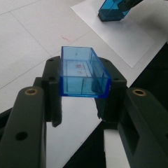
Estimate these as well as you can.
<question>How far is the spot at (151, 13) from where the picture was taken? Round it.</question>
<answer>36 centimetres.</answer>
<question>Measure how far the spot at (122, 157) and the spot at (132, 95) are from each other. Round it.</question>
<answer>17 centimetres.</answer>
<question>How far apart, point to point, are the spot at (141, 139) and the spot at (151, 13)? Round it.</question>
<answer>37 centimetres.</answer>
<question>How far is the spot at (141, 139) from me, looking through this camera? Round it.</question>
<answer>7 centimetres.</answer>
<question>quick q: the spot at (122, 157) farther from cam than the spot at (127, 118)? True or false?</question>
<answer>True.</answer>
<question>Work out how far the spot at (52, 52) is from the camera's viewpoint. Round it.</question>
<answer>21 centimetres.</answer>
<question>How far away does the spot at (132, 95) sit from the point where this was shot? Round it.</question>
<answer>8 centimetres.</answer>
